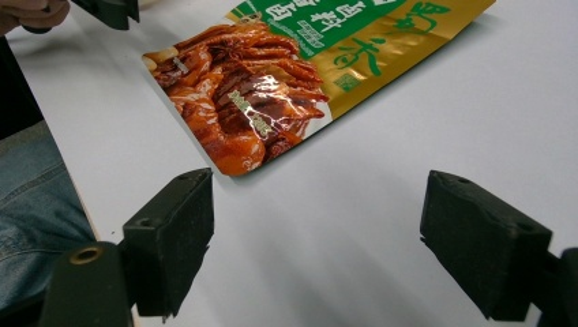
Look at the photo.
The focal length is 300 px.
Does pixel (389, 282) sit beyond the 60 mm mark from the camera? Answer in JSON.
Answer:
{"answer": true}
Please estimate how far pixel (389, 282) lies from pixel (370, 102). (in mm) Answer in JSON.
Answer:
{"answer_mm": 107}
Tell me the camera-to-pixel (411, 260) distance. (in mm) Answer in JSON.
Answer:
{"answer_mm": 125}
